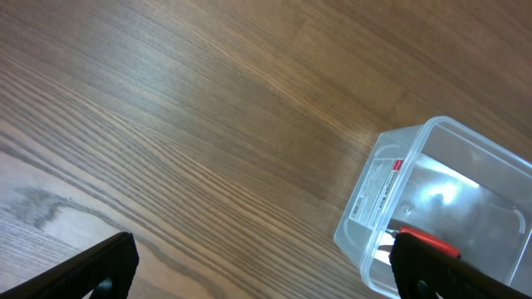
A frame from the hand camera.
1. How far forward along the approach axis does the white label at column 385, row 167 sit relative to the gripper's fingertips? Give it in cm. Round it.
19 centimetres more.
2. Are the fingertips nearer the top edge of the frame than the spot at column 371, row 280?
Yes.
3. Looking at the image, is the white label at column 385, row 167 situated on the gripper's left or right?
Looks like right.
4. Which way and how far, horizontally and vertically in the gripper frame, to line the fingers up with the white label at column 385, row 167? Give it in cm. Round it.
It's 13 centimetres right and 8 centimetres down in the gripper's frame.
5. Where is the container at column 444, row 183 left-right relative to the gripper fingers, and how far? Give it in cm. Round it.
About 25 centimetres right, I think.
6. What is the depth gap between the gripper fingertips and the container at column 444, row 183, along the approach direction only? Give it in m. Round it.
Approximately 0.24 metres.
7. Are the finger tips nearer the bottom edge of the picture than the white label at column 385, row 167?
Yes.
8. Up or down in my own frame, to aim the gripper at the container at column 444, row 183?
For pointing at the container at column 444, row 183, the required vertical shift in the gripper's frame is down.
